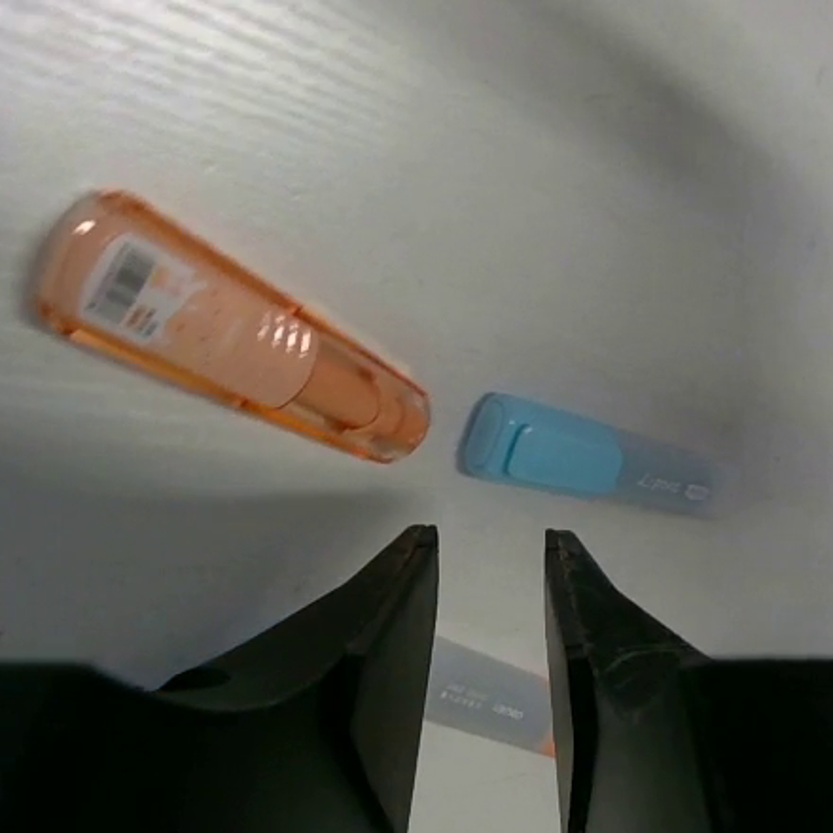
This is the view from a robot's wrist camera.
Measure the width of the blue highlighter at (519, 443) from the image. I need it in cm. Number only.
2.2
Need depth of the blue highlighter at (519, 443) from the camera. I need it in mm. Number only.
193
